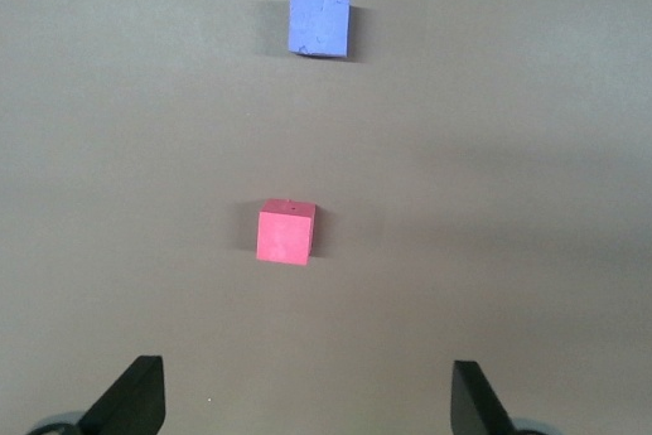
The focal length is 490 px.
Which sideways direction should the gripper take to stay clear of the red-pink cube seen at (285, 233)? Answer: right
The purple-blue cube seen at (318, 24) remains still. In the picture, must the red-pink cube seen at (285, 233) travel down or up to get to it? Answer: up
